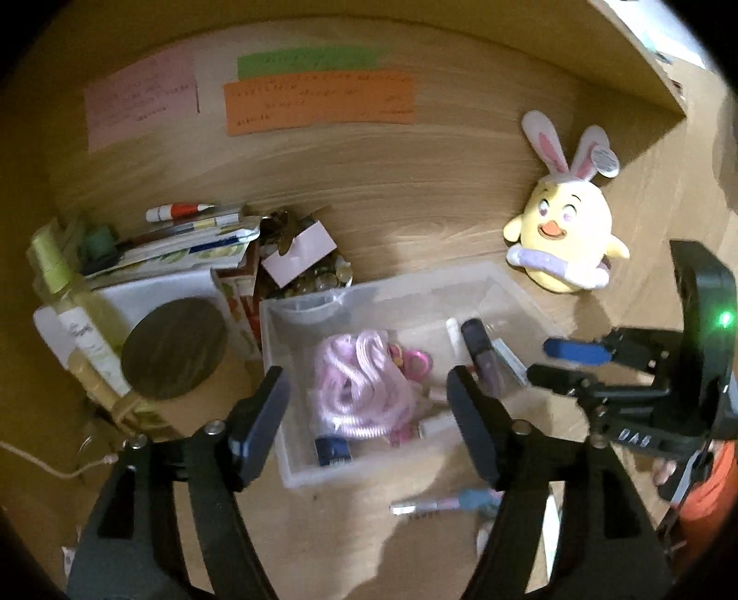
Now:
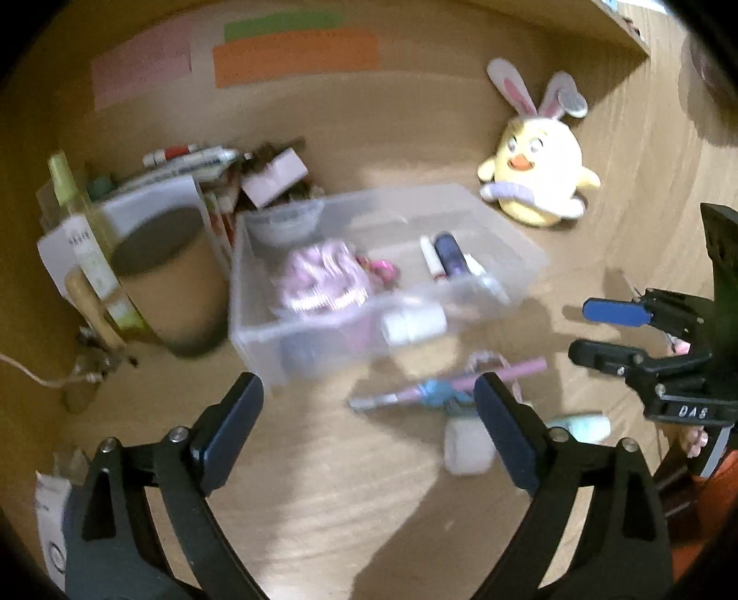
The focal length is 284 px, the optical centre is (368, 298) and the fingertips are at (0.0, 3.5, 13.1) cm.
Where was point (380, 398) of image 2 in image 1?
[419, 504]
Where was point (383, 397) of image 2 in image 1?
[423, 503]
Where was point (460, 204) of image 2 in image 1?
[489, 285]
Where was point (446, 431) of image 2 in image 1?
[479, 533]
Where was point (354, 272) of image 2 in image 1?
[388, 368]
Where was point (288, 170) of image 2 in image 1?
[315, 244]
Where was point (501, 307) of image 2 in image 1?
[530, 402]
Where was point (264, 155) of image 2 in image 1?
[286, 224]
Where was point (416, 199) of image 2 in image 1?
[446, 280]
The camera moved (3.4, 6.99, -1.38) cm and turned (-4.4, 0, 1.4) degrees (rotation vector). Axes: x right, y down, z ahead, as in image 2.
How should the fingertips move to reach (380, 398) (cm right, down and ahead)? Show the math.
Match in image 1: (419, 504)
Lens distortion: too large to triangulate
Depth by eye ≈ 19.7 cm
Right of the camera ≈ 0.8 cm
Down from the camera ≈ 7.2 cm
From the fingertips = (right, down, depth) - fingertips = (0.8, 7.2, 19.7) - (0.0, 3.5, 13.1) = (0.8, 3.7, 6.6) cm
Is that point where the fingertips would close? no
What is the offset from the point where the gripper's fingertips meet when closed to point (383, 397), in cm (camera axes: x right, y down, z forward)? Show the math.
Match in image 1: (423, 503)
Lens distortion: too large to triangulate
Depth by eye ≈ 19.7 cm
Right of the camera ≈ 1.1 cm
Down from the camera ≈ 7.1 cm
From the fingertips = (right, down, depth) - fingertips = (1.1, 7.1, 19.7) - (0.0, 3.5, 13.1) = (1.1, 3.6, 6.6) cm
Is that point where the fingertips would close? no
